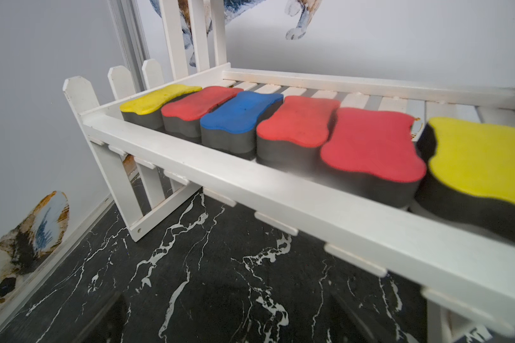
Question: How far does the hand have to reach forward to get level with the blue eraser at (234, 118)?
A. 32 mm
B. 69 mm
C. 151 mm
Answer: B. 69 mm

